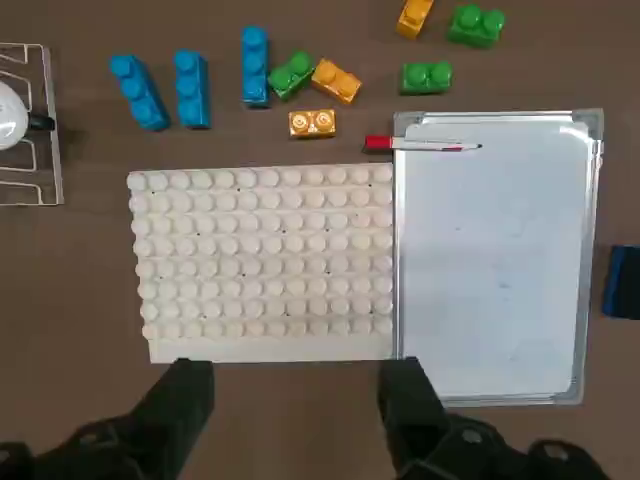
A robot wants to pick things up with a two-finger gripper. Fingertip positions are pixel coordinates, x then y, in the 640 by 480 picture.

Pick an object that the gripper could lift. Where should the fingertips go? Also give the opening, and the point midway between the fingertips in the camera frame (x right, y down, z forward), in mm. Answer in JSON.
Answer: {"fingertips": [[175, 93], [212, 91]], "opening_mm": 54, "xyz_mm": [-181, -212, 539]}

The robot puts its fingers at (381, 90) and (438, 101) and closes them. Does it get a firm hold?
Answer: No

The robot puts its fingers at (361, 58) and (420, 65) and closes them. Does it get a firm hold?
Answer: No

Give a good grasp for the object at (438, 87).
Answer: [[423, 98], [425, 61]]

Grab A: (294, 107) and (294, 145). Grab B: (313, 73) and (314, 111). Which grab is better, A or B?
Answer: A

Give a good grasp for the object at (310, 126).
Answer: [[311, 106], [314, 143]]

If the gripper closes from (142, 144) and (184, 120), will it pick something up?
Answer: No

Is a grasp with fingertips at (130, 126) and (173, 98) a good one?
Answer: Yes

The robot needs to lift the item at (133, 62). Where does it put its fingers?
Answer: [[124, 99], [162, 87]]

